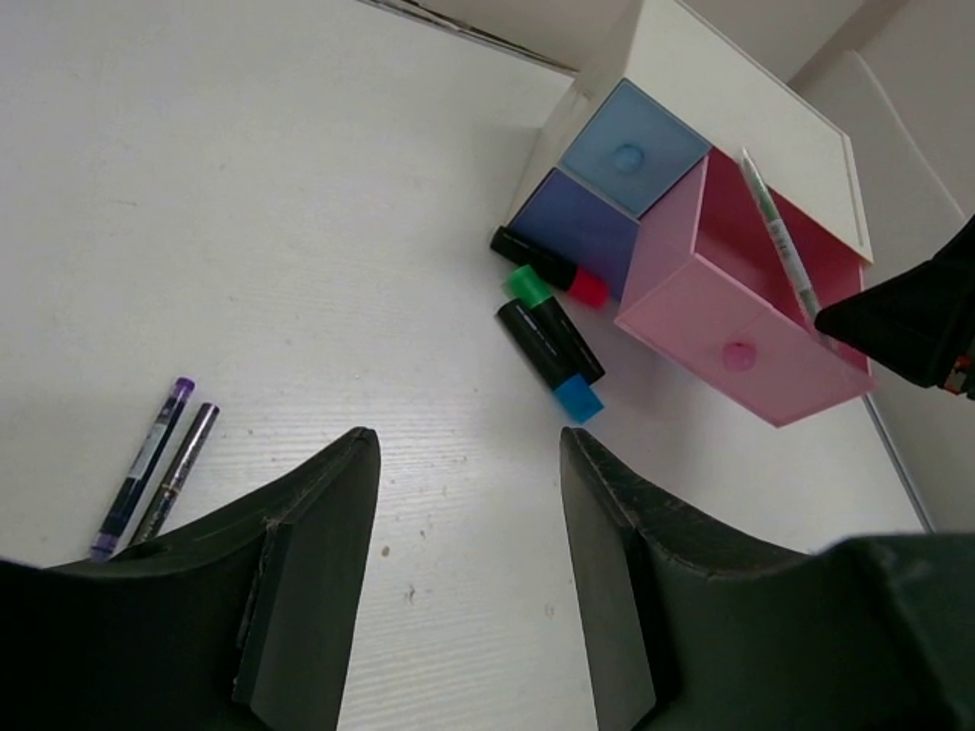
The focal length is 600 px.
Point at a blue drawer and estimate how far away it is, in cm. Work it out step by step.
Position in the image: (634, 148)
Edge pixels: (603, 194), (668, 111)
Apparent size = sqrt((668 - 603)^2 + (194 - 111)^2) = 105 px
Actual size: about 7.1 cm
Depth = focal length * actual size / apparent size = 600 * 7.1 / 105 = 40.6 cm
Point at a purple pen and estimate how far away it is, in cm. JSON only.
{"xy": [119, 513], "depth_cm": 27.2}
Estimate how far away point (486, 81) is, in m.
0.58
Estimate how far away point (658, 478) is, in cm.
45.3
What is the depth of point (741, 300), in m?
0.34
